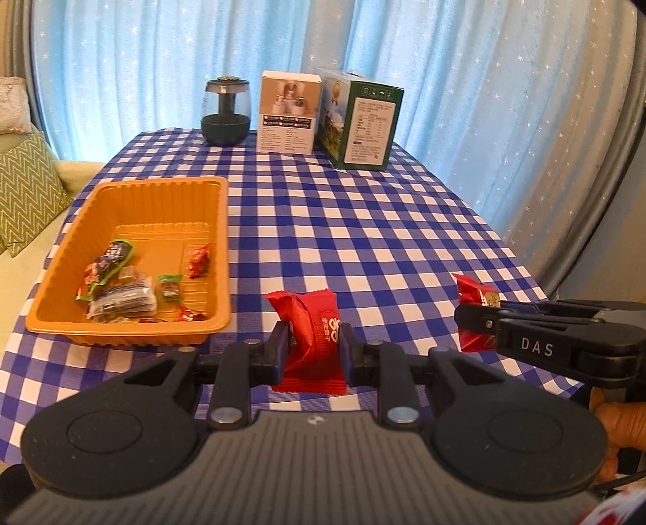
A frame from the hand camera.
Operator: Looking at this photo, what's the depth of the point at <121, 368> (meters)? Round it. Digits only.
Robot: 0.25
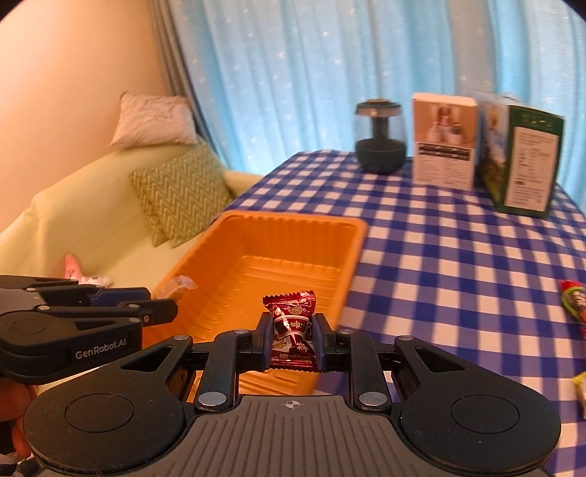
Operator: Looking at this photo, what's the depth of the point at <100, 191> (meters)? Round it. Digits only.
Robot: 1.01
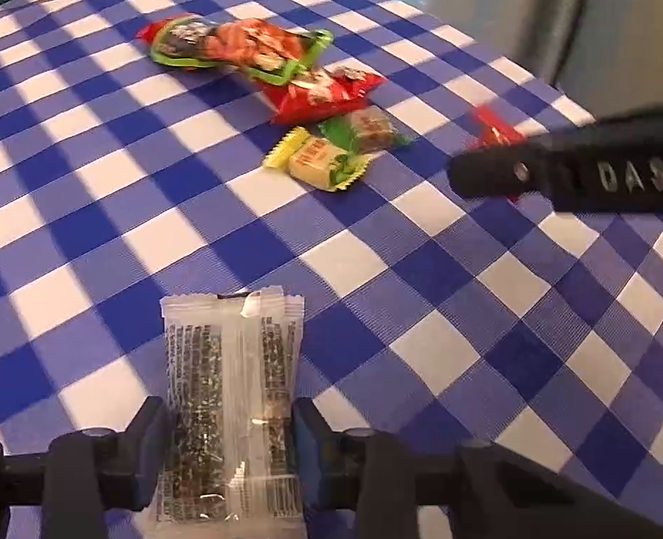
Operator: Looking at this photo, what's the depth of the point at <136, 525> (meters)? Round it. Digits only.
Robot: 0.14
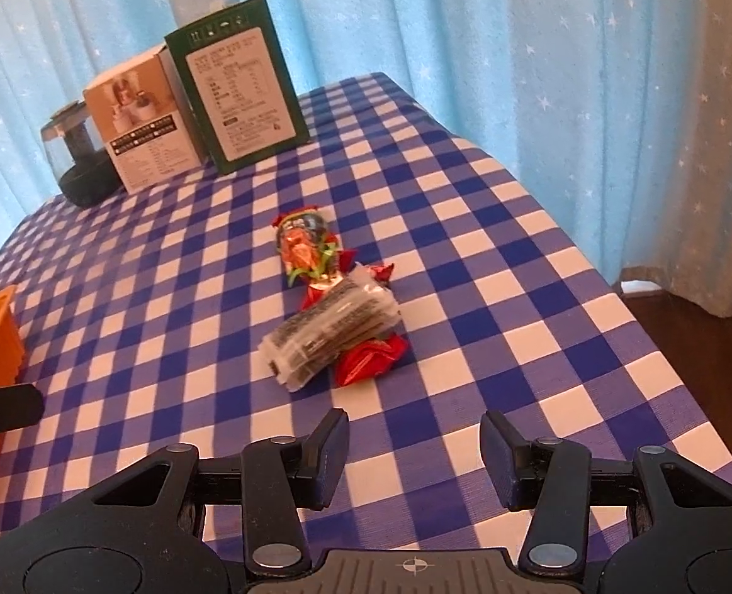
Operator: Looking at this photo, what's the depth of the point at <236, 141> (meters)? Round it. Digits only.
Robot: 0.57
